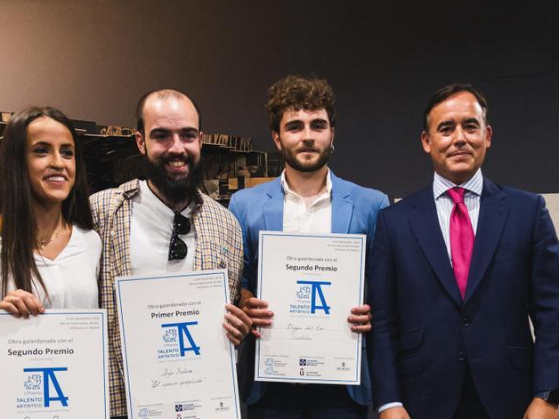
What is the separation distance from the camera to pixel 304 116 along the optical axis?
96.1 inches

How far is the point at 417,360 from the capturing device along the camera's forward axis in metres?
2.06

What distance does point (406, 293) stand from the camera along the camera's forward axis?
211 cm

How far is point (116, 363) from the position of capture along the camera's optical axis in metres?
2.05

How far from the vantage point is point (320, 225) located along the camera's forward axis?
2403mm

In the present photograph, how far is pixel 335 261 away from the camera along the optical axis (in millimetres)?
2139

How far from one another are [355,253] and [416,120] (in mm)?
1940

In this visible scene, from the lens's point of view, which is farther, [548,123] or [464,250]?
[548,123]

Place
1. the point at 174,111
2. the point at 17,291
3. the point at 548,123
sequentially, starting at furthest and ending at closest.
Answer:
the point at 548,123
the point at 174,111
the point at 17,291

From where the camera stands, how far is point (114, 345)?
6.77ft

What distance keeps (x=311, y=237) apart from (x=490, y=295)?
659mm

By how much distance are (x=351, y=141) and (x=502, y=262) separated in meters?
1.98

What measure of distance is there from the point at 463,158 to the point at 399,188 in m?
1.73

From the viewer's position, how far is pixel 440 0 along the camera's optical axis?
12.4 ft

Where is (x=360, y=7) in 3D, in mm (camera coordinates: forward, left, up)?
(3871, -547, 1359)

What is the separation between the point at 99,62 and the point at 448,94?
2.85m

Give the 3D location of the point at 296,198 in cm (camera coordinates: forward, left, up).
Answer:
(248, -7, 5)

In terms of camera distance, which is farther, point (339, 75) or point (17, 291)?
point (339, 75)

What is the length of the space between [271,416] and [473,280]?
94 centimetres

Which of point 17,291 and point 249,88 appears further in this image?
point 249,88

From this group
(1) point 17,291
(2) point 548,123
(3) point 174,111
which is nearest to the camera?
(1) point 17,291

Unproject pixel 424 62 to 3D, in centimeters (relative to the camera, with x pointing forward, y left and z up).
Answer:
(381, -95, 97)

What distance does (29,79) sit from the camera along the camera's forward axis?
427 centimetres
